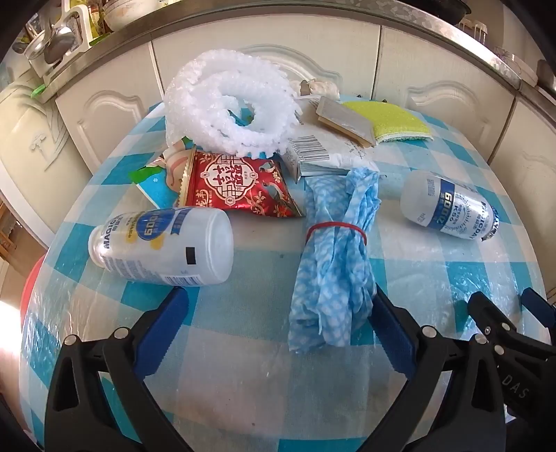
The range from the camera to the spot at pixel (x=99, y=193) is 17 centimetres.
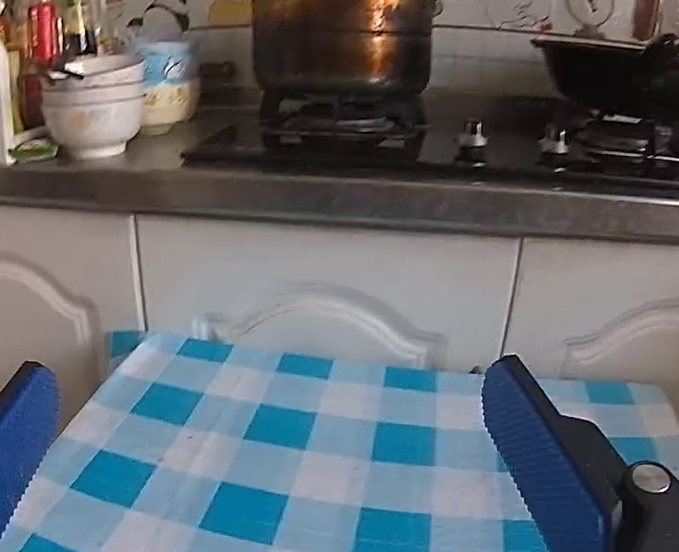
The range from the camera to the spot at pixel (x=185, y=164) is 55 centimetres.
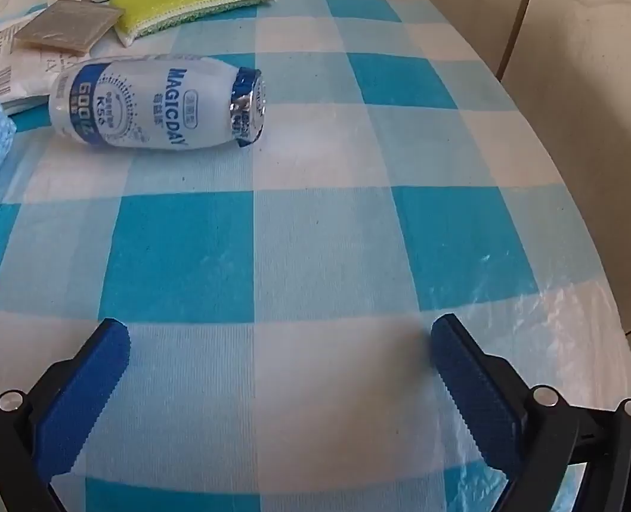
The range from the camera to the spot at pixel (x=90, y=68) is 12 centimetres.
